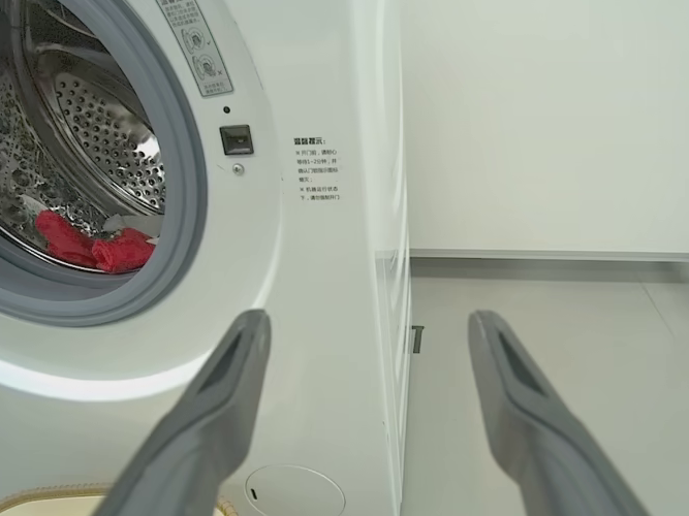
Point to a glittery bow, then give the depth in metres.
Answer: I don't see a glittery bow.
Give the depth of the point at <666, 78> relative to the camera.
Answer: 0.762 metres.
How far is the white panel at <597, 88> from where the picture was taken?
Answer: 0.785 metres.
